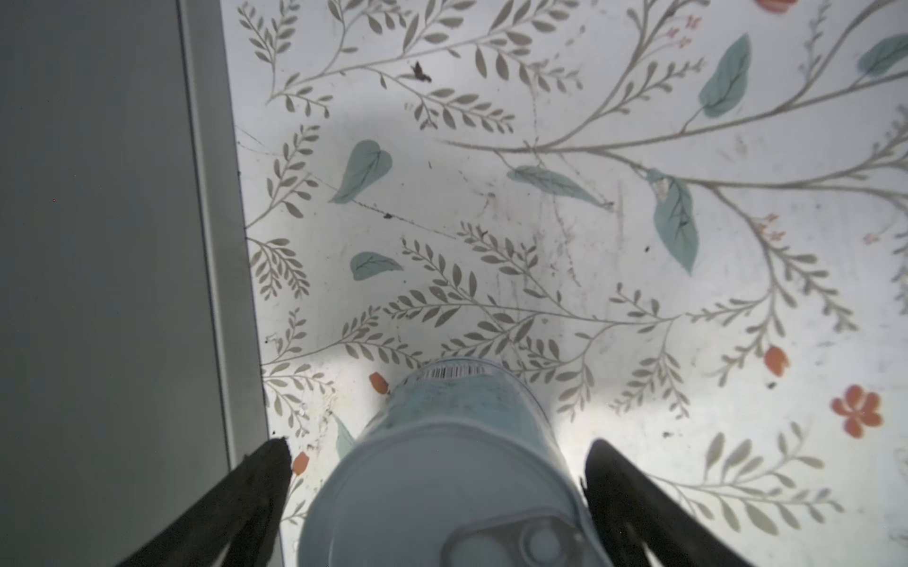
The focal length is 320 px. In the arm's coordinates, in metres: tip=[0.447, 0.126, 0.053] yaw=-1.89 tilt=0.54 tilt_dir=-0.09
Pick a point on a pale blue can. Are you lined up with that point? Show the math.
Pale blue can: at (461, 412)
Where the gripper would land: (433, 458)
Error right in the image ≈ 0.009 m
Error up in the image ≈ 0.019 m
Image right, in the arm's axes = (cos(yaw), sin(yaw)) = (cos(-1.89), sin(-1.89)) = (-0.314, -0.949)
Image up, in the arm's axes = (-sin(yaw), cos(yaw)) = (0.949, -0.314)
Move = error right × image right + error up × image up = 0.009 × (-0.314, -0.949) + 0.019 × (0.949, -0.314) = (0.015, -0.015) m
Target = tip + move = (0.447, 0.126) + (0.015, -0.015) = (0.462, 0.111) m
Distance to move = √(0.015² + (-0.015)²) = 0.021 m
Lined up (within 0.02 m)? 0.021 ≥ 0.02, so no
